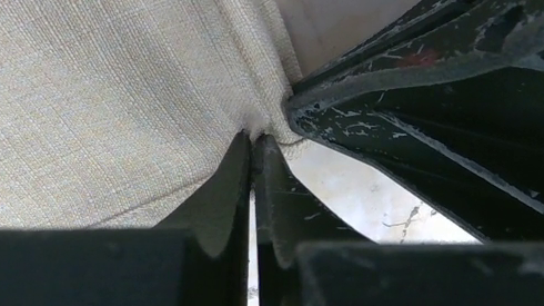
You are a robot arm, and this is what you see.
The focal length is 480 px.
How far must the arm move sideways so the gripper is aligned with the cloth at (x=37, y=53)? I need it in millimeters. About 62mm left, I think.
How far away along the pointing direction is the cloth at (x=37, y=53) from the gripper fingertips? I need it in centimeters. Looks like 1.3cm.
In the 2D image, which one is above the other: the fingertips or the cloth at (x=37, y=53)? In the 2D image, the cloth at (x=37, y=53) is above the fingertips.
